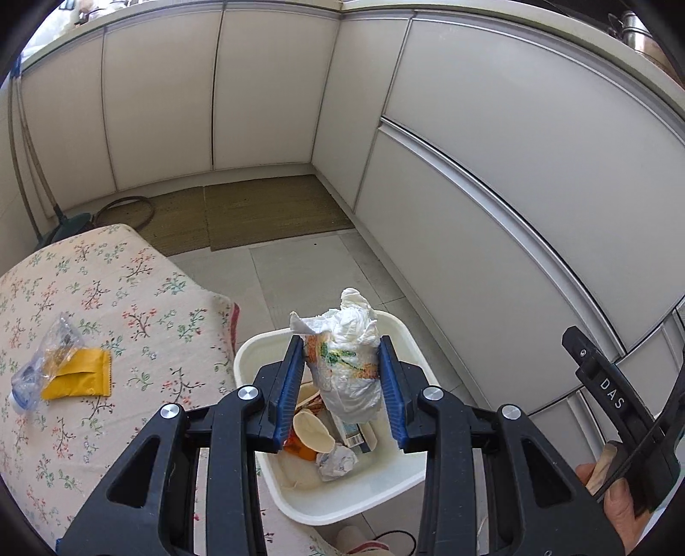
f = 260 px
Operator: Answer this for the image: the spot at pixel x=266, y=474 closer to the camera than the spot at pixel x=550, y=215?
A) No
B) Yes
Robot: B) Yes
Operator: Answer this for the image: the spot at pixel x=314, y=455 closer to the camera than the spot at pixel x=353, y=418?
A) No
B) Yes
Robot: A) No
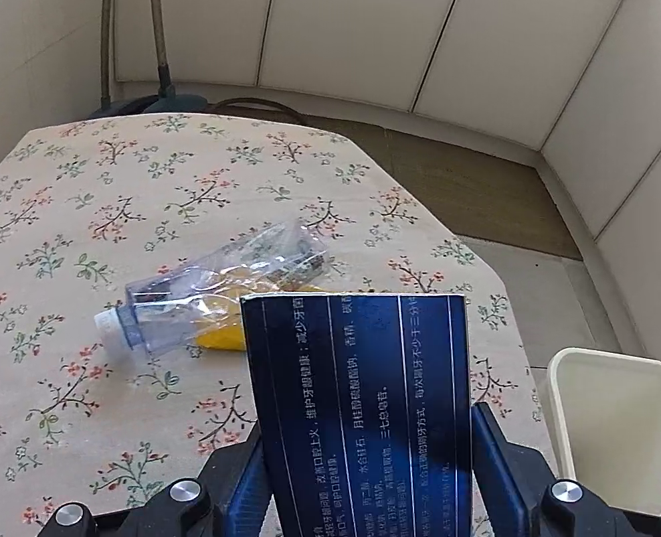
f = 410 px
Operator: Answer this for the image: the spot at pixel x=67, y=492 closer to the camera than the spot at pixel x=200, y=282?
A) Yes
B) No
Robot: A) Yes
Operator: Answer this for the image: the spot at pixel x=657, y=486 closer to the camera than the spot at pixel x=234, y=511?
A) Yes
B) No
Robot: B) No
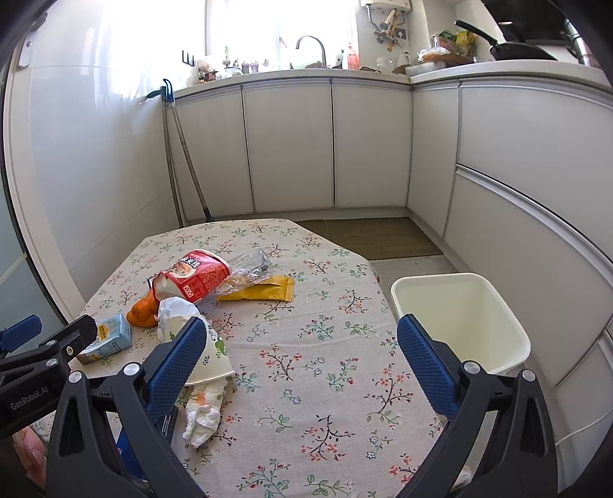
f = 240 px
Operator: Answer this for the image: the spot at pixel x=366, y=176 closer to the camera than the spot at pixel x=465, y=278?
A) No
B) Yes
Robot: A) No
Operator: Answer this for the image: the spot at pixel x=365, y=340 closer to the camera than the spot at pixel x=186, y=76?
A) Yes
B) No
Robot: A) Yes
